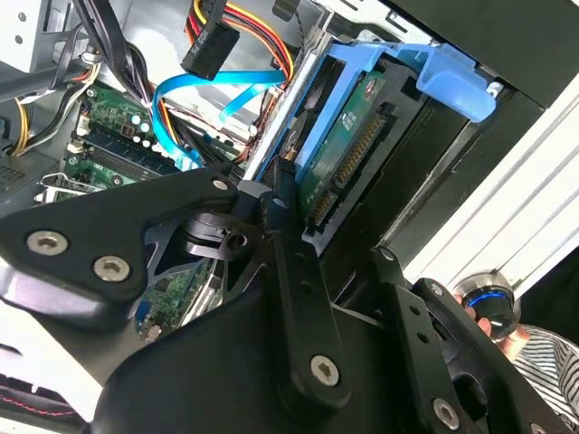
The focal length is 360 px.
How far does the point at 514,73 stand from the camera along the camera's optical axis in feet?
0.506

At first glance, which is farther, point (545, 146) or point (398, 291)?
point (545, 146)

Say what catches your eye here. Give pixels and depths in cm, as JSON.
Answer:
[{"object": "disk", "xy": [352, 132], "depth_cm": 11.6}]

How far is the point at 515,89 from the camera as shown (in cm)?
16.0

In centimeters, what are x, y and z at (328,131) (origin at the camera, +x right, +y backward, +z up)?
(1.6, -13.7, 3.2)

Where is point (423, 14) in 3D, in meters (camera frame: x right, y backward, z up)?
(0.055, -0.144, 0.081)

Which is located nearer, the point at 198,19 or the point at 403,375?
the point at 403,375

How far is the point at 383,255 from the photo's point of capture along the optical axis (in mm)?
124

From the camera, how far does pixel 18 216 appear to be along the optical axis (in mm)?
66

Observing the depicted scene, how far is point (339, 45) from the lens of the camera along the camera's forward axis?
164 millimetres

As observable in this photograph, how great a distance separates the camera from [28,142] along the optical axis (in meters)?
0.320

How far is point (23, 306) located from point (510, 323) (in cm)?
46.5

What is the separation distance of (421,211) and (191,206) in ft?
0.439

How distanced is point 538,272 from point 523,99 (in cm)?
35.7

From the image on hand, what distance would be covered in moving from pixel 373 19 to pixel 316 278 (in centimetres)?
11.9

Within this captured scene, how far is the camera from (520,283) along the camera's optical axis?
439 millimetres

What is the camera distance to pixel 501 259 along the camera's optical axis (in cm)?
42.2

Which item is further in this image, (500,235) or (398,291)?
(500,235)
